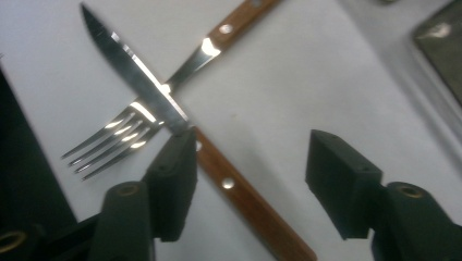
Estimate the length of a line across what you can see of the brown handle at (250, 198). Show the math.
Physical span ~ 1.4 cm
Edge pixels: (239, 209), (257, 192)
Apparent span = sqrt((257 - 239)**2 + (209 - 192)**2) = 25 px
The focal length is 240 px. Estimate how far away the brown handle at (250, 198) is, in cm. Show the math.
Distance = focal length * physical span / apparent span = 240 * 1.4 / 25 = 13.4 cm
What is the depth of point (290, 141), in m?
0.15
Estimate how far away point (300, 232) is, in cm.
13.9
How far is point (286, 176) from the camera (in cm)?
14.4
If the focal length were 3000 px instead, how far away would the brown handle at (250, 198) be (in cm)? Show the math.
Distance = focal length * physical span / apparent span = 3000 * 1.4 / 25 = 168.0 cm
